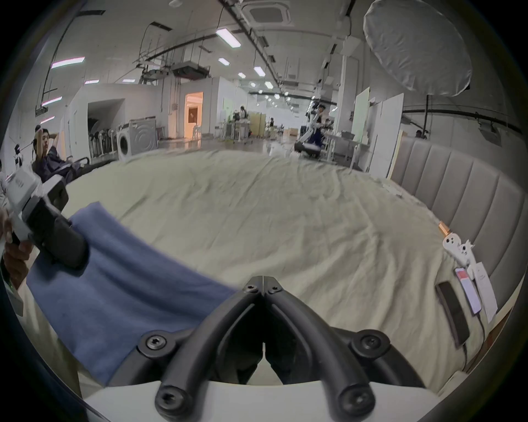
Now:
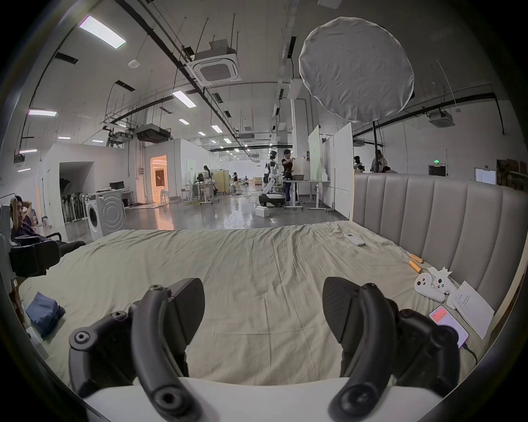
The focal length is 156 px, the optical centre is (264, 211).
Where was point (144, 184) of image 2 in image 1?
[177, 120]
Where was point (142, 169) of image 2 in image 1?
[176, 105]
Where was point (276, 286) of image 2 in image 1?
[327, 197]
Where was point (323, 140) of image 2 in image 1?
[371, 104]
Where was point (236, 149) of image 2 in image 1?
[276, 95]
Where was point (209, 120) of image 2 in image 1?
[251, 62]
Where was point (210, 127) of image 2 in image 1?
[252, 70]
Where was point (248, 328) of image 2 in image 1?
[304, 221]
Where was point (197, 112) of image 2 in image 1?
[240, 53]
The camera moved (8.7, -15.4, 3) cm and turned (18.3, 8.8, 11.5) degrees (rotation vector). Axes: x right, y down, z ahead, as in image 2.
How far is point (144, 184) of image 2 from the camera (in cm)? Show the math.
Match in image 1: (177, 120)
Lens distortion: too large to triangulate
Depth ≈ 615.9 cm
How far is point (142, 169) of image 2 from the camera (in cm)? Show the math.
Match in image 1: (176, 105)
Lens distortion: too large to triangulate
Depth ≈ 600.4 cm
